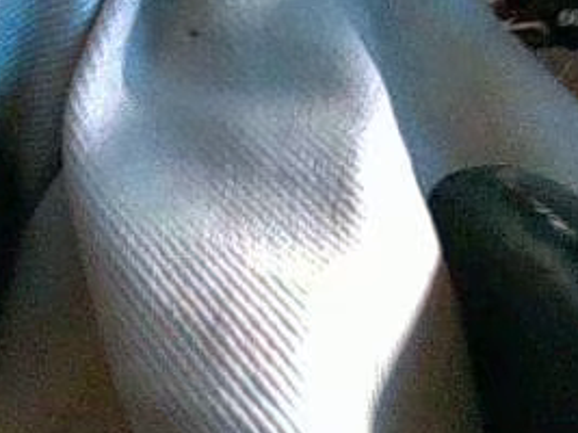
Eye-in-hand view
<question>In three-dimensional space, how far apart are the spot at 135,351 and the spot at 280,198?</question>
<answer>1.9 centimetres.</answer>
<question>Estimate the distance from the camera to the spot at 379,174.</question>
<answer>8.7 centimetres.</answer>
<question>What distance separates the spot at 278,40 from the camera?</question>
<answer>9.0 centimetres.</answer>
